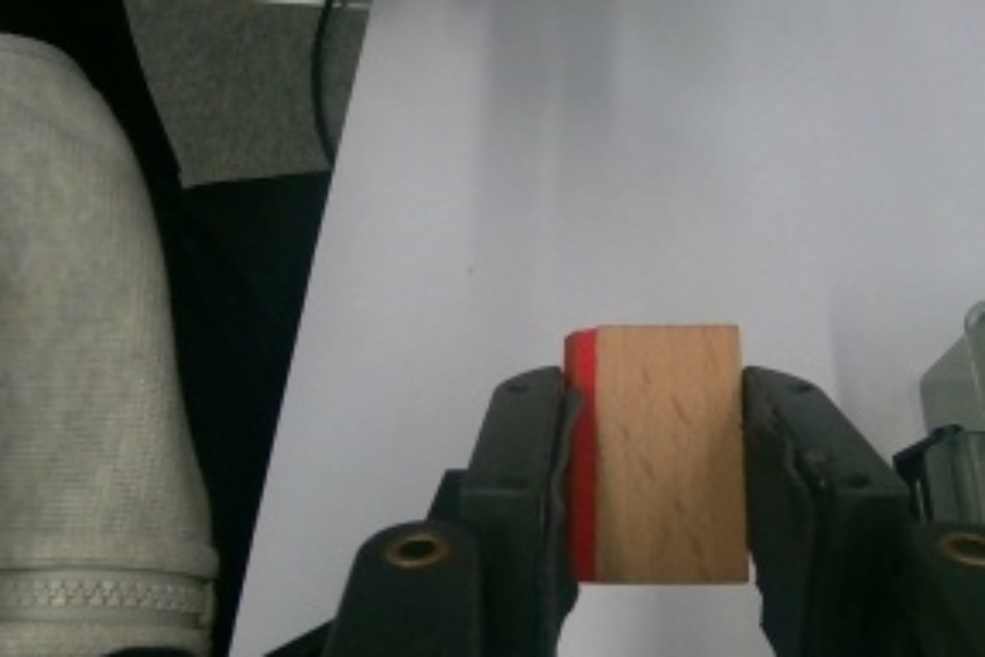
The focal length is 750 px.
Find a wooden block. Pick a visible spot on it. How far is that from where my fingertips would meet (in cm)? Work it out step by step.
Where the fingertips would meet: pixel (649, 423), depth ≈ 11.2 cm
Wooden block: pixel (654, 477), depth ≈ 8.5 cm
Ahead = object depth - fingertip depth = 8.5 - 11.2 = -2.7 cm
Right of the fingertips ≈ -0.1 cm
Down from the fingertips ≈ 0.5 cm
Distance = √(ahead² + right² + down²) = √((-2.7)² + (-0.1)² + 0.5²) = 2.7 cm
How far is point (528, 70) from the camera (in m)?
0.23
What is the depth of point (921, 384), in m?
0.19
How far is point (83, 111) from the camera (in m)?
0.25
